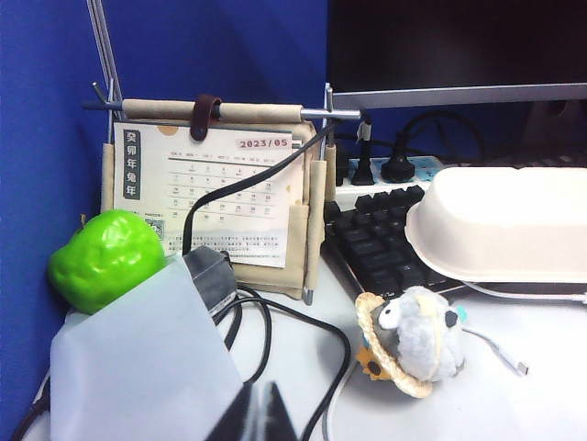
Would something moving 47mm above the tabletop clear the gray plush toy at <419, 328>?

No

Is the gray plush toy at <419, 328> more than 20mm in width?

Yes

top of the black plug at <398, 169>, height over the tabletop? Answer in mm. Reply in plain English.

It reaches 80mm.

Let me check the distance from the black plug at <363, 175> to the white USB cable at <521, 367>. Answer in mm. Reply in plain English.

I'd say 257mm.

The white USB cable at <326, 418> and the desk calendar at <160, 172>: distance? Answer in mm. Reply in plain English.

I get 238mm.

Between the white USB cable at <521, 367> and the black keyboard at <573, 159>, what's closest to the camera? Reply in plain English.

Should be the white USB cable.

